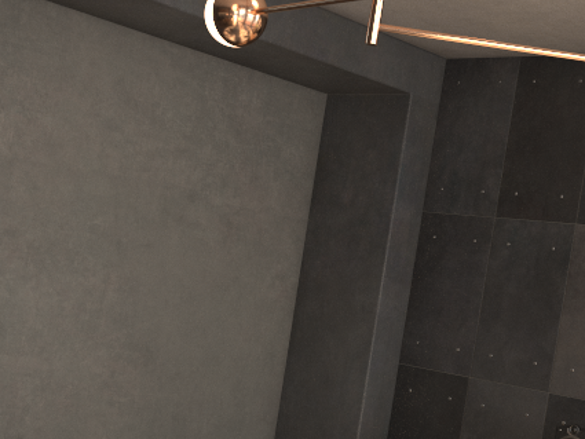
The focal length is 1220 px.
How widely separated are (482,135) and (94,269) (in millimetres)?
2608

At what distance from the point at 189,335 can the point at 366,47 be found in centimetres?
210

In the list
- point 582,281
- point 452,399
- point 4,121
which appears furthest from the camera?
point 452,399

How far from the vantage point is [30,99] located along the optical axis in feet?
22.2

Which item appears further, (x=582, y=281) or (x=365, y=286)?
(x=365, y=286)

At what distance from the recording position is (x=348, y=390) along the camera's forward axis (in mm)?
7890

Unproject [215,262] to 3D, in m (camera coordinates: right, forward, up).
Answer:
(-0.49, 7.80, -0.28)

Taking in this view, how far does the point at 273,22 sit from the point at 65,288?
1.92 meters

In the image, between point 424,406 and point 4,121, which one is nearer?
point 4,121

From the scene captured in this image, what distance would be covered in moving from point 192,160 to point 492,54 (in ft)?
6.59

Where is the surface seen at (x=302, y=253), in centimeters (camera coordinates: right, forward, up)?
(7, 836, -24)

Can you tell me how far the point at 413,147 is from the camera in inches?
313

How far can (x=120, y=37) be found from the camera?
7.17 meters

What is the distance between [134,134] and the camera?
7.28 metres

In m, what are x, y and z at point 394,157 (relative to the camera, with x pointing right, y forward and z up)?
(0.66, 7.92, 0.39)

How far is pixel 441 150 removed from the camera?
26.4 ft

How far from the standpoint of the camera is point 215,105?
771cm

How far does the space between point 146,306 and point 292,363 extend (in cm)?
132

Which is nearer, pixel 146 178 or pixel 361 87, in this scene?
pixel 146 178

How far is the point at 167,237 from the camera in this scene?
750cm

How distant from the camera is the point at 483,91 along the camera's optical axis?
788 cm

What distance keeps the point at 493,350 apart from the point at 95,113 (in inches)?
110

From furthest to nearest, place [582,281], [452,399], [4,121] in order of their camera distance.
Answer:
[452,399]
[582,281]
[4,121]
